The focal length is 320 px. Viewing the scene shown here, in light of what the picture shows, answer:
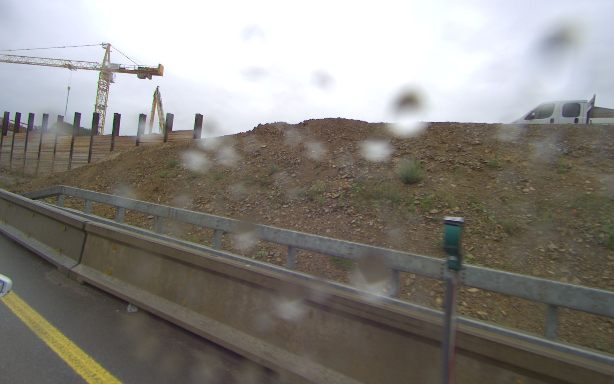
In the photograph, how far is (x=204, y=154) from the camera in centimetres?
1437

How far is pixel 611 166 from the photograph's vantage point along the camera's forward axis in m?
8.18

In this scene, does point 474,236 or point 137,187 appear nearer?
point 474,236

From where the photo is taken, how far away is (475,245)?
6.26 metres

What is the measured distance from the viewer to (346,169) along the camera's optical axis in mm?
10260

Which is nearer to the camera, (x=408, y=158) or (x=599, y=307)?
(x=599, y=307)

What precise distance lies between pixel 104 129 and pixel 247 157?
83.2 m

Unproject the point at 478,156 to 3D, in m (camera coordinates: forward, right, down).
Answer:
(9.61, 5.17, -1.30)

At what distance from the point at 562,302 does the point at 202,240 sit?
8.42 meters

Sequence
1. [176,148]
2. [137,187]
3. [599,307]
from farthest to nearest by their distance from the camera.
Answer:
[176,148], [137,187], [599,307]

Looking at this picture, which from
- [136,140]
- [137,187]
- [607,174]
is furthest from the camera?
[136,140]

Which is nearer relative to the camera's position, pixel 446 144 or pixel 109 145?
pixel 446 144

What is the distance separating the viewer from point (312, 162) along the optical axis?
11413mm

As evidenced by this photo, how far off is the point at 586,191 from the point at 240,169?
33.7 feet

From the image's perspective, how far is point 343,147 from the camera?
1184 centimetres

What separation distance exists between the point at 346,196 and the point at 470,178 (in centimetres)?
342

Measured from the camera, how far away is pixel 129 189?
1271 cm

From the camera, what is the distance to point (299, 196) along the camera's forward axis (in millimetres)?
9445

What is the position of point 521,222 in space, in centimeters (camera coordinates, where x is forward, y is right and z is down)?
(663, 448, 45)

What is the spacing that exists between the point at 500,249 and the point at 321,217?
4.00 metres

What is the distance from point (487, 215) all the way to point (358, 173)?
12.9ft

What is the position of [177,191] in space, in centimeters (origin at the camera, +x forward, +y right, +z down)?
(1134, -473, -30)

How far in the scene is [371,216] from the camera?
25.4ft
